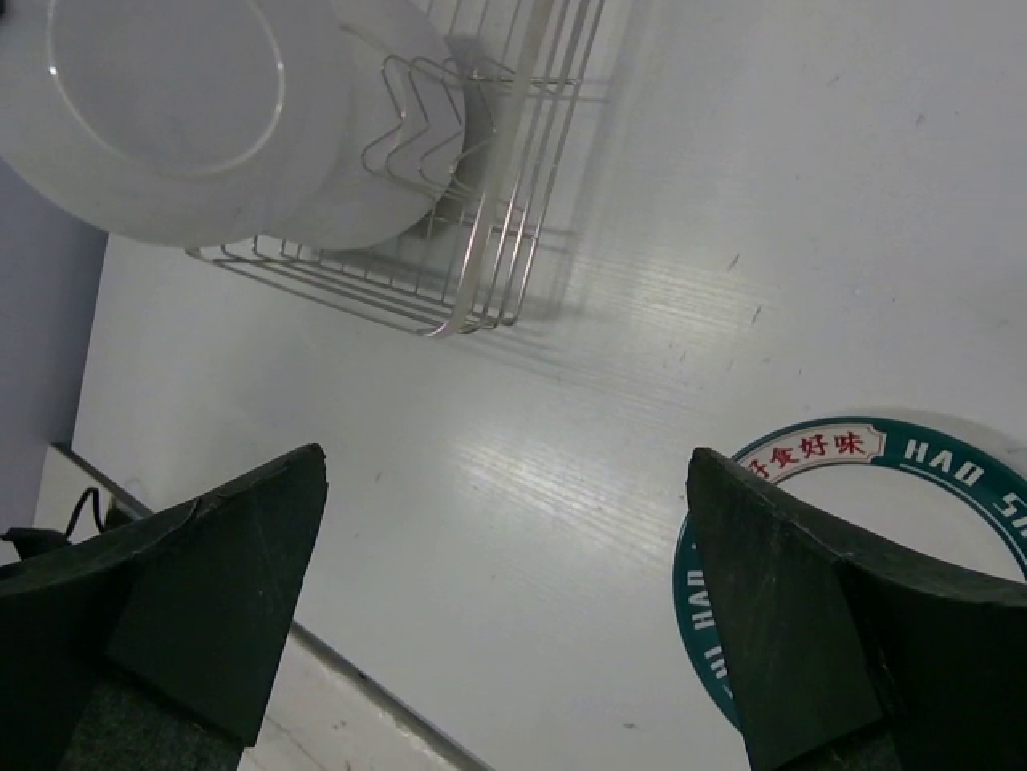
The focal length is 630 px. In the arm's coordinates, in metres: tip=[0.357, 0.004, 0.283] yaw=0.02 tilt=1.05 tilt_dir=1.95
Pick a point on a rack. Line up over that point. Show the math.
Rack: at (414, 277)
Going straight down, the gripper lands at: (755, 441)
Gap right in the image: about -0.273 m
Gap up in the image: about 0.134 m
Image right, in the arm's axes = (cos(yaw), sin(yaw)) = (cos(0.02), sin(0.02)) = (1.000, 0.020)
Image up, in the arm's axes = (-sin(yaw), cos(yaw)) = (-0.020, 1.000)
Move = gap right * image right + gap up * image up = -0.273 * (1.000, 0.020) + 0.134 * (-0.020, 1.000) = (-0.276, 0.129) m
Target = tip + move = (0.357, 0.004) + (-0.276, 0.129) = (0.081, 0.133) m
Distance to move = sqrt((-0.276)^2 + 0.129^2) = 0.305 m
Lined up to begin with (within 0.02 m)? 0.305 >= 0.02, so no
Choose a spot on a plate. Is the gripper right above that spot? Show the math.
Plate: at (183, 121)
Going straight down, the gripper lands at: (755, 441)
Gap right in the image: about -0.245 m
Gap up in the image: about 0.173 m
Image right, in the arm's axes = (cos(yaw), sin(yaw)) = (cos(0.02), sin(0.02)) = (1.000, 0.020)
Image up, in the arm's axes = (-sin(yaw), cos(yaw)) = (-0.020, 1.000)
Move = gap right * image right + gap up * image up = -0.245 * (1.000, 0.020) + 0.173 * (-0.020, 1.000) = (-0.248, 0.168) m
Target = tip + move = (0.357, 0.004) + (-0.248, 0.168) = (0.109, 0.172) m
Distance to move = sqrt((-0.248)^2 + 0.168^2) = 0.300 m
Lined up (within 0.02 m)? 0.300 >= 0.02, so no
